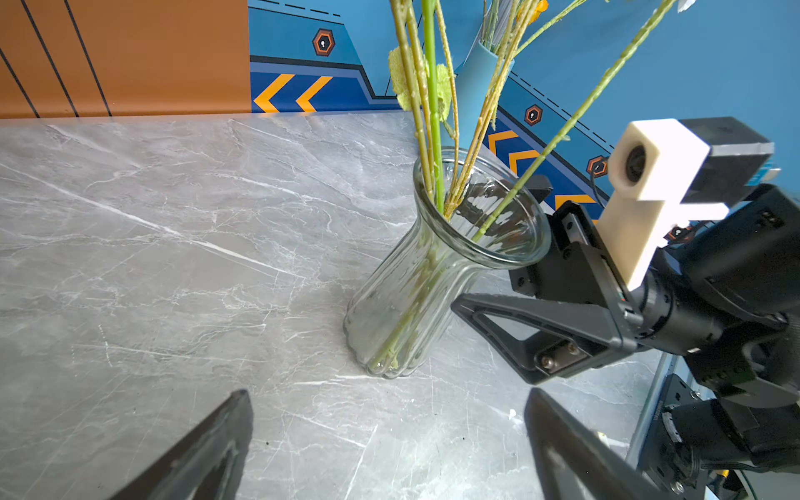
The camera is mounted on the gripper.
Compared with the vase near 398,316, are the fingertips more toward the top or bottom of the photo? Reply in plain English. The fingertips are nearer the bottom of the photo than the vase near 398,316.
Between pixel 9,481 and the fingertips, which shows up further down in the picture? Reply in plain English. In the picture, pixel 9,481 appears further down.
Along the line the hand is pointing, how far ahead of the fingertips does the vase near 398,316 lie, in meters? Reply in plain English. Looking down the gripper's axis, the fingertips are behind the vase near 398,316 by 0.126 m.
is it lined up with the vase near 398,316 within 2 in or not No
